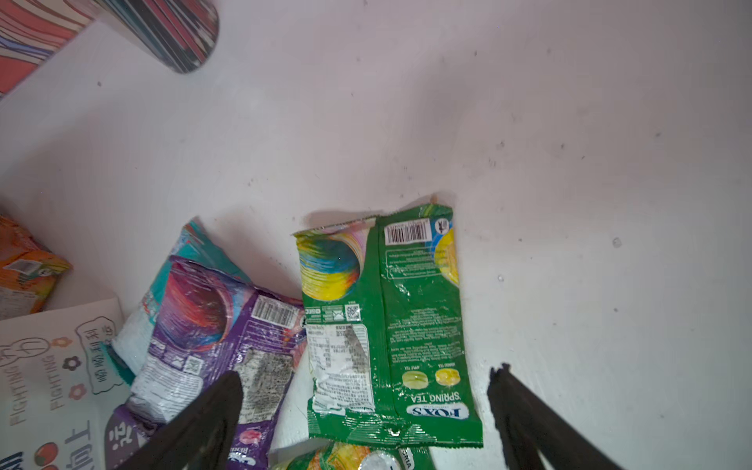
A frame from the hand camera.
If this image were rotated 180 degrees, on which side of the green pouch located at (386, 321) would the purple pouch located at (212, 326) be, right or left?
right
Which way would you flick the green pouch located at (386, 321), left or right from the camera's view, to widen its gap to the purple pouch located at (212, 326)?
right
